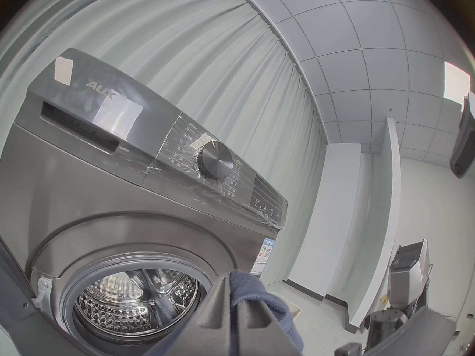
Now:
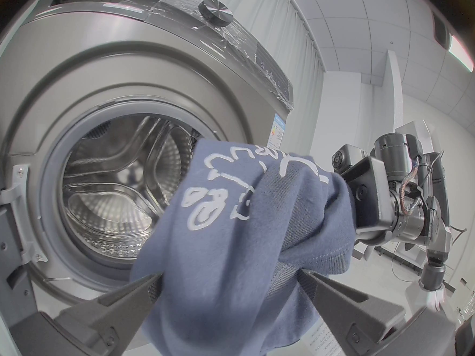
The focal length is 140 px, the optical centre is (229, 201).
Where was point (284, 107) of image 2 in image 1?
[274, 229]
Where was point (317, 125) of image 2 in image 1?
[318, 198]
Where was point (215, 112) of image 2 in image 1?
[205, 255]
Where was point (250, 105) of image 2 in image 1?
[239, 242]
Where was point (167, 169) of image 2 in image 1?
hidden
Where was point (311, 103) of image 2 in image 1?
[312, 178]
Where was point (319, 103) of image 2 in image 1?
[321, 177]
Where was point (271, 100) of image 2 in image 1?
[261, 229]
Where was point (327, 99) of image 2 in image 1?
[328, 172]
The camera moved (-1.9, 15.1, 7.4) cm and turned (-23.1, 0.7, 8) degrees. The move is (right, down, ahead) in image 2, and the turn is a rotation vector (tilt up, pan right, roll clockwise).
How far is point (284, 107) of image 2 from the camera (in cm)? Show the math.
Match in image 1: (274, 229)
Lens distortion: too large to triangulate
Depth by eye ≈ 31.3 cm
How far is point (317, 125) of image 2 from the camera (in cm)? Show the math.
Match in image 1: (318, 198)
Lens distortion: too large to triangulate
Depth by eye ≈ 201.6 cm
